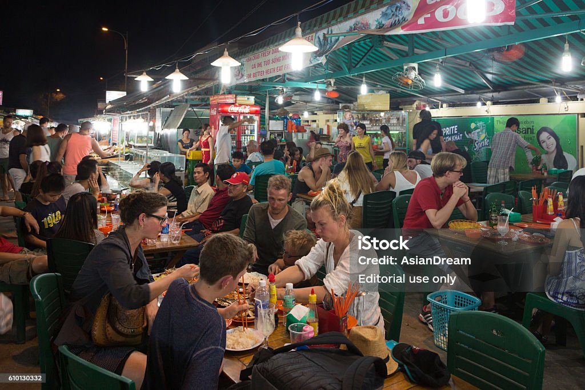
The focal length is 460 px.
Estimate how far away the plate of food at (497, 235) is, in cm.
430.1
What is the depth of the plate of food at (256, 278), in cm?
330.5
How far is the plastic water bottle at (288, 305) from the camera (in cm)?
261.3
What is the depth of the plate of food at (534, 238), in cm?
419.5
